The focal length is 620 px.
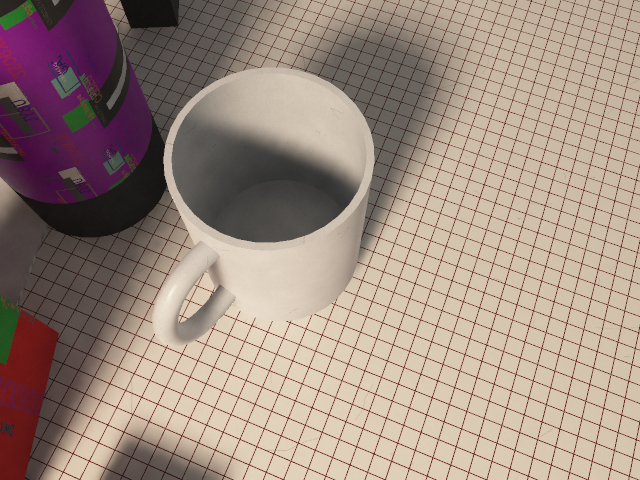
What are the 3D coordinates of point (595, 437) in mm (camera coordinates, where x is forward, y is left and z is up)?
(286, -127, -91)

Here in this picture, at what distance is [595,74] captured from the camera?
14.36 inches

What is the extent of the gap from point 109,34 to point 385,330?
18.0 centimetres

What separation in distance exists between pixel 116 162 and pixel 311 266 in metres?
0.103

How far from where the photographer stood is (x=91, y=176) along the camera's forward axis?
0.271 meters

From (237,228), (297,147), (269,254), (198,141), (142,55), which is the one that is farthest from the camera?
(142,55)

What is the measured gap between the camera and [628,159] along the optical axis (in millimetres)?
343

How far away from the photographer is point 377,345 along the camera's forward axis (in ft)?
0.989

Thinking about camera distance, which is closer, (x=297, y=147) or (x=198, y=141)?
(x=198, y=141)

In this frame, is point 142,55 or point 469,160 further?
point 142,55

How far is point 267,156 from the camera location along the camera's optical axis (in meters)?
0.308

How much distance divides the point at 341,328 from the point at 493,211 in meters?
0.104

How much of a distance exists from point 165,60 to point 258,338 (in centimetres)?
17.8

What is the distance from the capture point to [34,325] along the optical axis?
0.274 metres

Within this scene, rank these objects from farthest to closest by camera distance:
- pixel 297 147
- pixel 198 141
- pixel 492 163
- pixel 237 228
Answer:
1. pixel 492 163
2. pixel 237 228
3. pixel 297 147
4. pixel 198 141

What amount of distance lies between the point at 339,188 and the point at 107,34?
0.128 meters

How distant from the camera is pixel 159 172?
1.042 ft

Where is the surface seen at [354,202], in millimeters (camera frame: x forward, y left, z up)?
(227, -13, 14)

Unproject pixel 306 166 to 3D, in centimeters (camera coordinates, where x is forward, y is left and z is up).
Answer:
(31.4, 0.7, 3.7)

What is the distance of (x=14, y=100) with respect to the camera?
0.703 feet

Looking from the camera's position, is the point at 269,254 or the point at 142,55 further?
the point at 142,55

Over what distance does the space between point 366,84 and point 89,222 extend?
0.564 ft

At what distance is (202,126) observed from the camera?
0.258 meters
